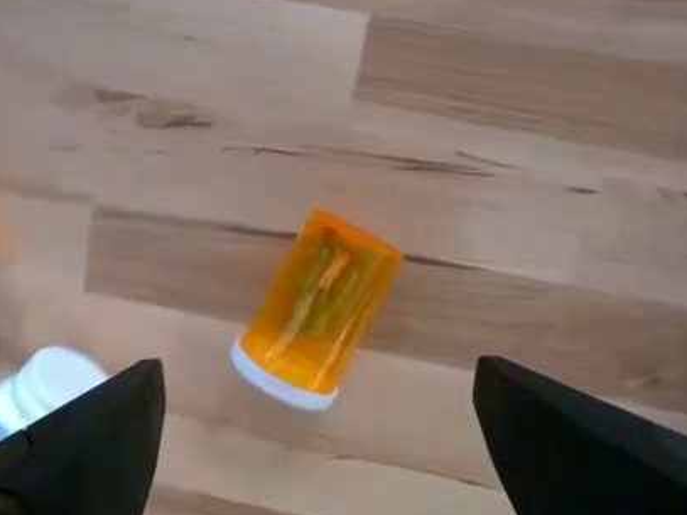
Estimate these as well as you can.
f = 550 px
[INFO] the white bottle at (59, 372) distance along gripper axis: 4.3in
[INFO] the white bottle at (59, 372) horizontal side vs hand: left
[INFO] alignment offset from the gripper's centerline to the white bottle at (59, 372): left by 4.0in / down by 2.3in
